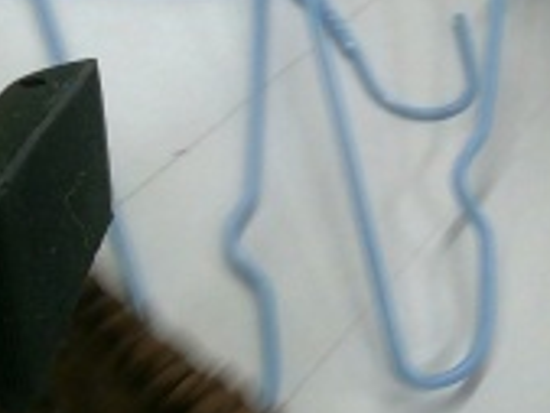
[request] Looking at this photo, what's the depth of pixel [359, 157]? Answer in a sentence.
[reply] I'd estimate 0.270 m.
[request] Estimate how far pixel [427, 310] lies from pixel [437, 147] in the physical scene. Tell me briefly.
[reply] Just about 0.070 m.
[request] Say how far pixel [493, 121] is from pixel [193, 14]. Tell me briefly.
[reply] Close to 0.137 m.
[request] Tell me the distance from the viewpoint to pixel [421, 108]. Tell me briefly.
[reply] 0.281 m from the camera.
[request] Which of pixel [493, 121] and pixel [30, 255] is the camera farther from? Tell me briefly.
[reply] Pixel [493, 121], I'd say.
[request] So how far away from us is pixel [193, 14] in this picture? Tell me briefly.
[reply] 0.311 m or so.
